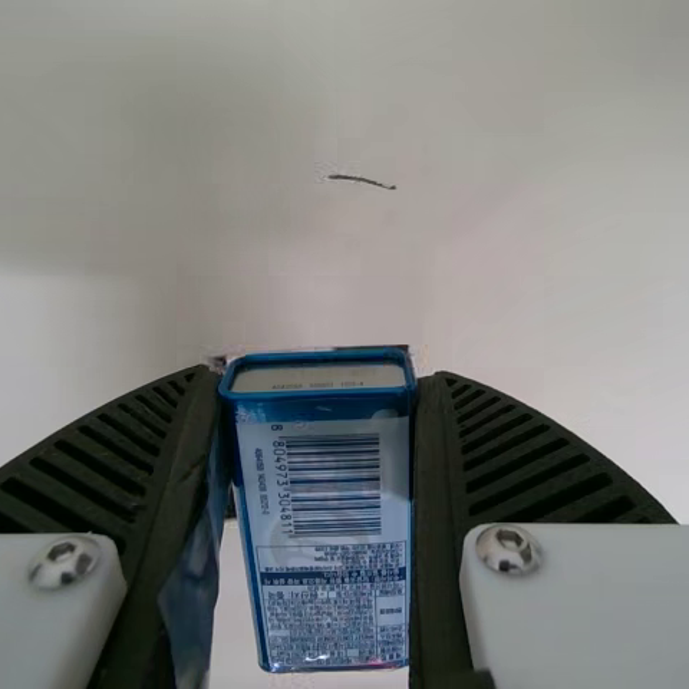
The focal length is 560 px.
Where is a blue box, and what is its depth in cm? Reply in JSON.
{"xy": [320, 419], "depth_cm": 11.3}
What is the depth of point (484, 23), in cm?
17.7
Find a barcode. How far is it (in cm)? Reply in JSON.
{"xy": [333, 470], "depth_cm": 11.6}
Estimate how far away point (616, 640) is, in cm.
5.7
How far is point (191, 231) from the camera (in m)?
0.17
